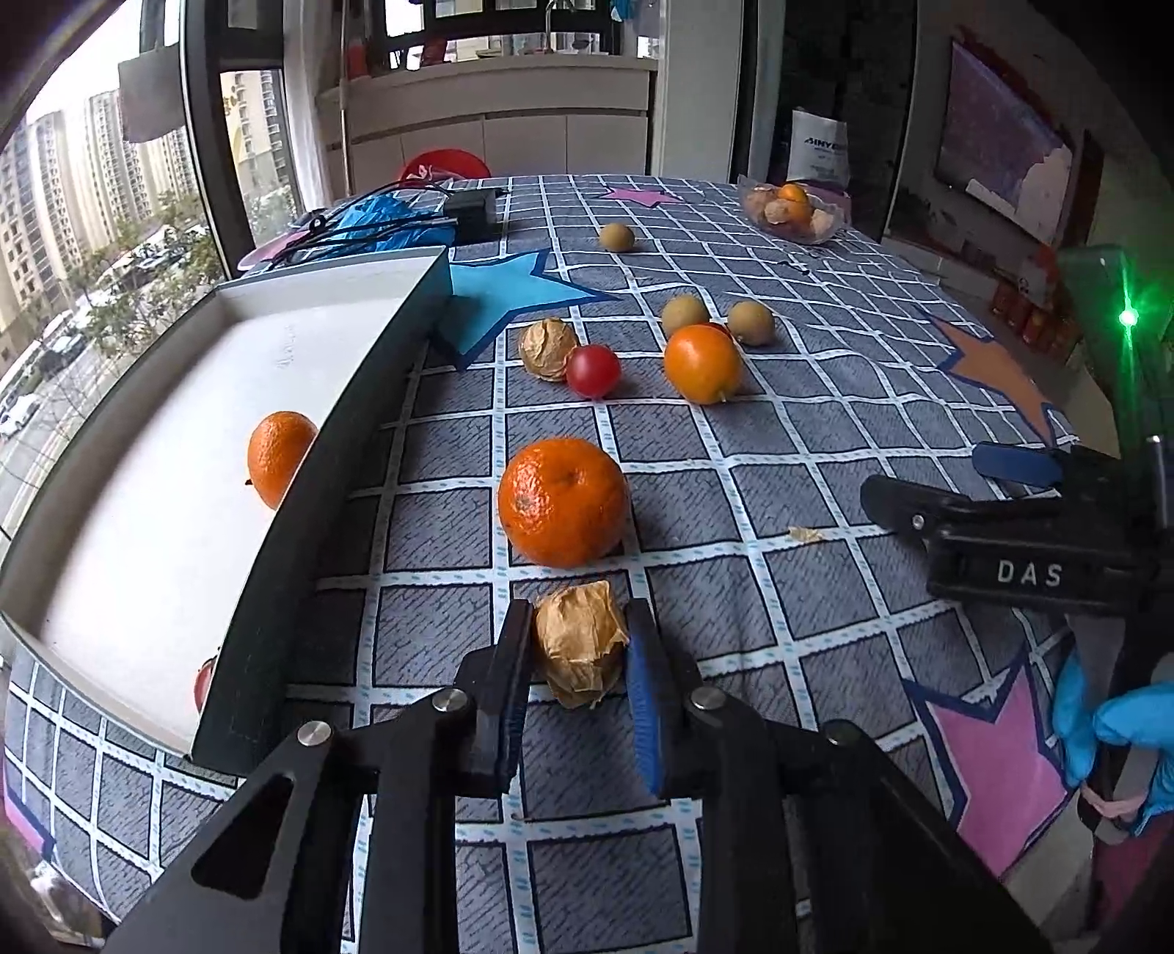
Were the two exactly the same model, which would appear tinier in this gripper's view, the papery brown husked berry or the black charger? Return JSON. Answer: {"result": "the black charger"}
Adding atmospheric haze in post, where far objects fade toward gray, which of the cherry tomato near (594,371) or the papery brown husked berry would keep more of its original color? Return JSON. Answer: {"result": "the papery brown husked berry"}
